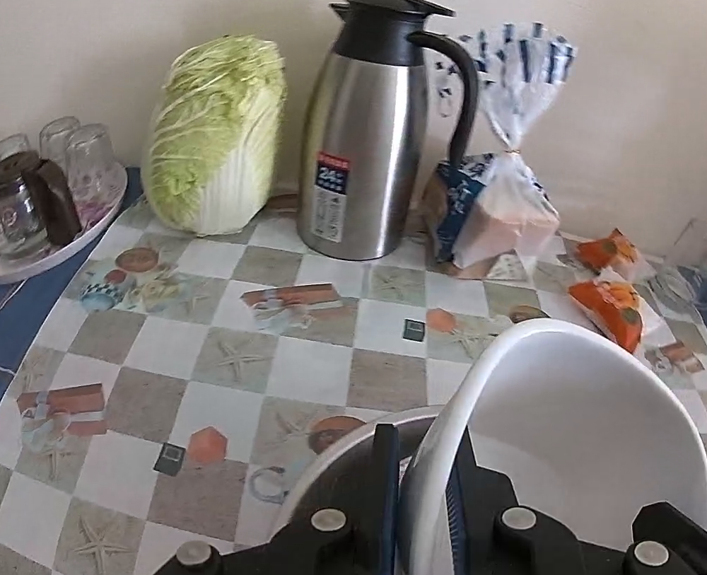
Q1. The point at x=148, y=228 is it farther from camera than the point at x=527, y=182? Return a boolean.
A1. true

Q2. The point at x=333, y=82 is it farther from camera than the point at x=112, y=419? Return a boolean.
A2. true

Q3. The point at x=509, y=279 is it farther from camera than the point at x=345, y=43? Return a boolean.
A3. true

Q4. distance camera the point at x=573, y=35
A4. 40.7 centimeters

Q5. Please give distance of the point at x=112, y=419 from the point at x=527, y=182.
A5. 44.6 centimeters

